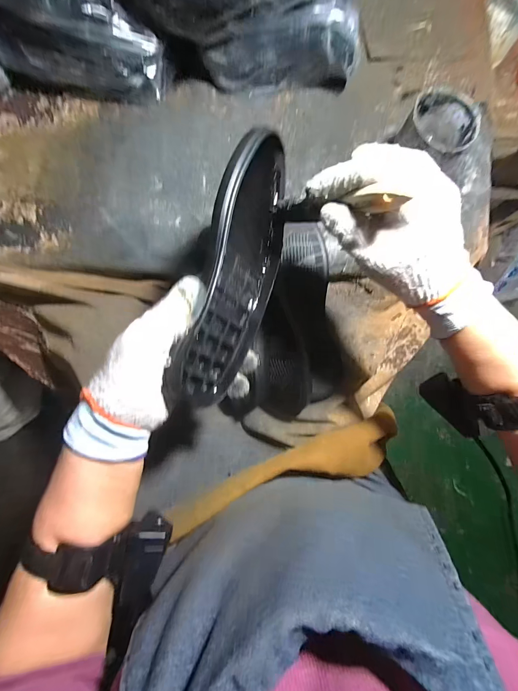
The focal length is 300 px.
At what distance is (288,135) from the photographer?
1.578 ft

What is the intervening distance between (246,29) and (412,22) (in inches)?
13.13

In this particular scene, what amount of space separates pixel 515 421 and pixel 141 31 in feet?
2.049

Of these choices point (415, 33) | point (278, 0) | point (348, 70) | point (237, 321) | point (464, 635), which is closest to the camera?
point (464, 635)

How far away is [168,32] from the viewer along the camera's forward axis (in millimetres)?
395

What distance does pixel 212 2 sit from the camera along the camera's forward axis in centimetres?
36.4

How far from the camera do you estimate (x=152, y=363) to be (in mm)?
231

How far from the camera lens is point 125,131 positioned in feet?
1.561

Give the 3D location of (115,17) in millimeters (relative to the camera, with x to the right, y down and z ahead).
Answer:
(-180, -412, 376)

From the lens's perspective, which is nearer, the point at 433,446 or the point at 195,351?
the point at 195,351

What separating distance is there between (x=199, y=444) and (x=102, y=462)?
0.708 feet

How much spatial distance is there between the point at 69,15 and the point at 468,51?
613 millimetres

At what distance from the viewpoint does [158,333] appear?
0.232 meters

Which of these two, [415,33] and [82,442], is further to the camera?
[415,33]

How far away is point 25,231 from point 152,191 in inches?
7.79

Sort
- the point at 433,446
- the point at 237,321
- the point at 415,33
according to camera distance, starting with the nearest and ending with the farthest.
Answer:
the point at 237,321 < the point at 415,33 < the point at 433,446

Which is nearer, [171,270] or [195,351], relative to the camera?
[195,351]

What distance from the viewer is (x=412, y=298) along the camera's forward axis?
25.4cm

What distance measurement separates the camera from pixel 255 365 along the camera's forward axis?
0.305 metres

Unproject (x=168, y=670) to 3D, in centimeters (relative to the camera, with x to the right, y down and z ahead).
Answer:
(-5.3, 18.9, 17.5)

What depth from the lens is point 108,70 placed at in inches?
16.71

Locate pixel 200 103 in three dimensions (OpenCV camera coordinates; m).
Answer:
(-0.095, -0.392, 0.486)

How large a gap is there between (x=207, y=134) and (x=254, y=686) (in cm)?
61.0
